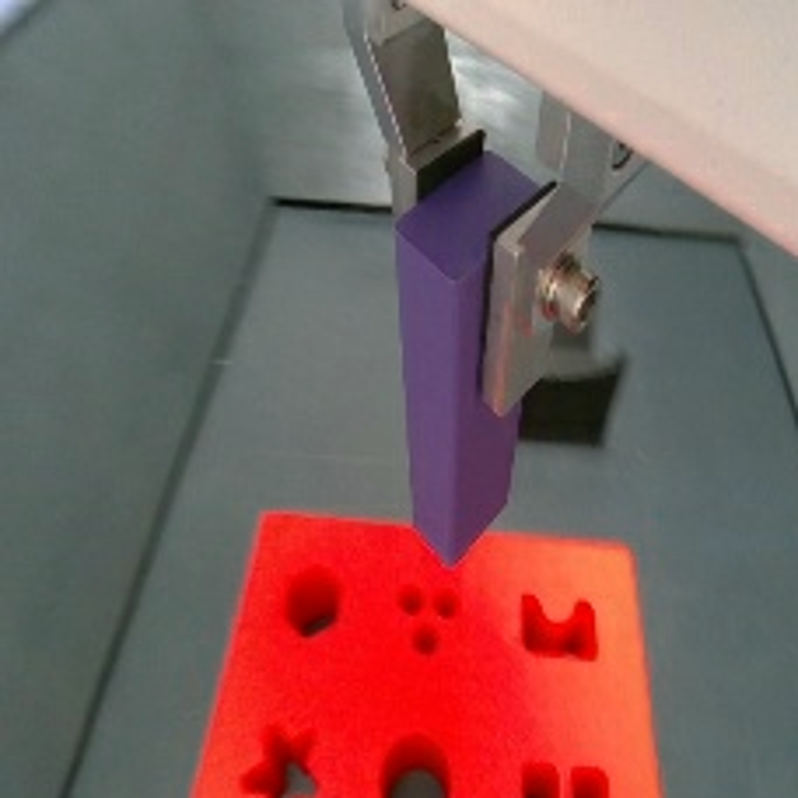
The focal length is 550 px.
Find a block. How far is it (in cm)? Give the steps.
Position in the image: (390, 719)
Opposite edges: (218, 705), (649, 705)
Size in the image = 649 - 218 = 431 px
Physical size ≈ 22.8 cm
Depth = focal length * physical size / size in the image = 550 * 22.8 / 431 = 29.1 cm
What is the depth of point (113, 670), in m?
0.343
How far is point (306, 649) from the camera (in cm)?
30.1
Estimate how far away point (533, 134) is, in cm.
56.6
